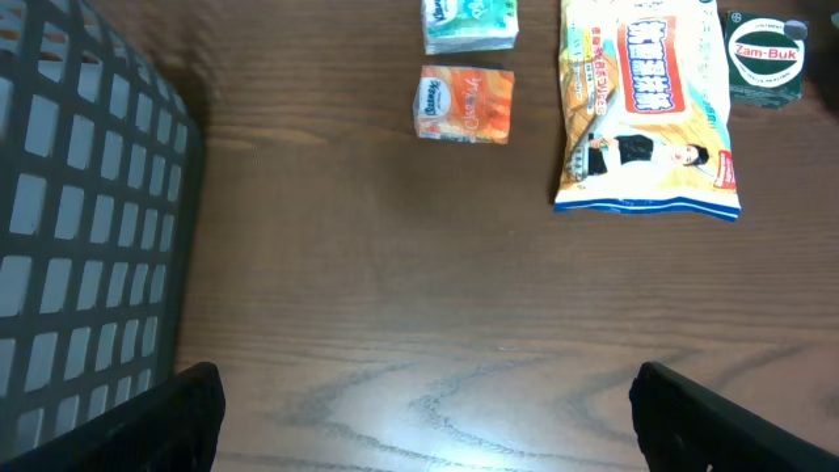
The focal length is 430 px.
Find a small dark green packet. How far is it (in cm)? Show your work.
Location: (764, 39)
Opposite edges: (728, 57), (804, 64)
Span in the image = √((804 − 728)² + (64 − 57)²) = 76 px
Physical span ≈ 5.5 cm
Distance from the camera = focal length × physical span ÷ span in the image = 430 × 5.5 ÷ 76 = 31.1 cm
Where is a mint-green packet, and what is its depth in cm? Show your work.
Location: (467, 25)
Opposite edges: (424, 27), (518, 27)
Span in the image = 518 − 424 = 94 px
Physical span ≈ 7.3 cm
Distance from the camera = focal length × physical span ÷ span in the image = 430 × 7.3 ÷ 94 = 33.4 cm
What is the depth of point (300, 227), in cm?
34.7
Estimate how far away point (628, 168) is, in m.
0.302
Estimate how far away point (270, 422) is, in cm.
33.0
